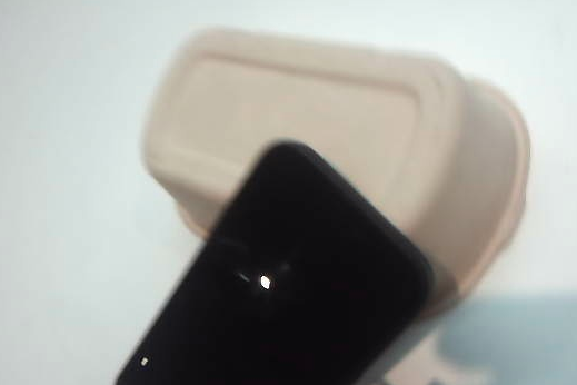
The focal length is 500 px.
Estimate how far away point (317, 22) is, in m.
0.284
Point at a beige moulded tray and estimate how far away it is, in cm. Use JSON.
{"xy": [427, 140], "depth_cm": 18.4}
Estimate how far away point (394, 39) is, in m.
0.258
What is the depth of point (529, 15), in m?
0.229
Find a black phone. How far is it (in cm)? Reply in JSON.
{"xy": [304, 284], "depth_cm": 18.8}
